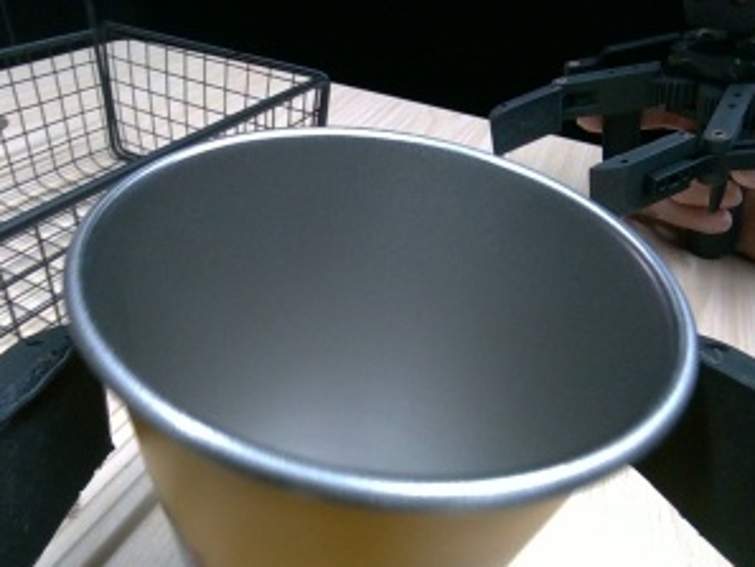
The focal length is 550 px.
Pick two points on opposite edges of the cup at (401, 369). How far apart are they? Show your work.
True size ≈ 6.0 cm
Endpoints: (95, 369), (695, 369)
Size in the image = 695 - 95 = 600 px
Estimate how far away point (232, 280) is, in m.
0.117
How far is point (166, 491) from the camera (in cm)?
7.1
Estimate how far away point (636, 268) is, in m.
0.077
